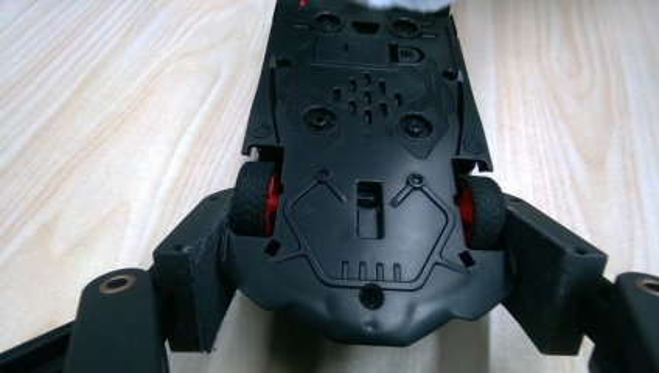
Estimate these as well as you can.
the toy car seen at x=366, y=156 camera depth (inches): 3.2
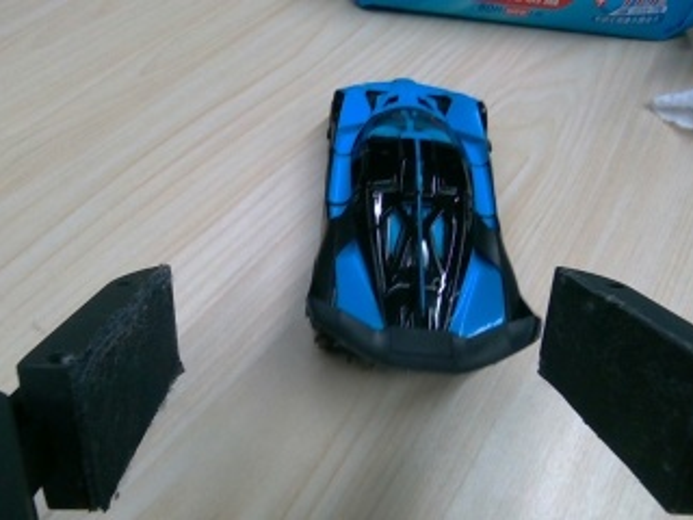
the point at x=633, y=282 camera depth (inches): 7.4
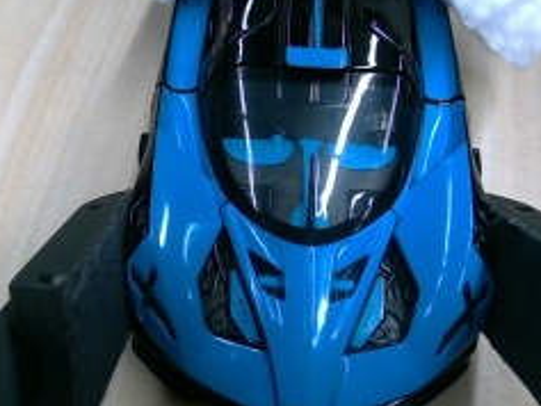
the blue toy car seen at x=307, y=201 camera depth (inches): 3.0
